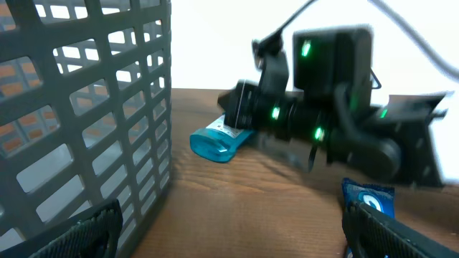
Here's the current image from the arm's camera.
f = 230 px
The gripper backs away from the blue Oreo pack by moving to the left.
The blue Oreo pack, when compared with the blue mouthwash bottle in the photo, sits on the right.
For the blue mouthwash bottle versus the blue Oreo pack in the camera frame, the vertical direction is up.
